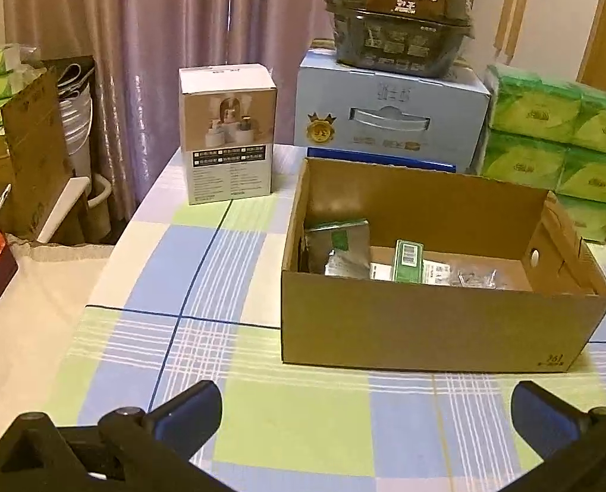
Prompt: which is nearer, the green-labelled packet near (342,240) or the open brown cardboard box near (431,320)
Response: The open brown cardboard box.

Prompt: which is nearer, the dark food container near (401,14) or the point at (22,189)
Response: The dark food container near (401,14).

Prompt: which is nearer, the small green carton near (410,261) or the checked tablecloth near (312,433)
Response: The checked tablecloth.

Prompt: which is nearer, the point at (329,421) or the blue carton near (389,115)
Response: The point at (329,421).

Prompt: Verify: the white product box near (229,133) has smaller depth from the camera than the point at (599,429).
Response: no

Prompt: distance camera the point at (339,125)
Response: Its depth is about 0.651 m.

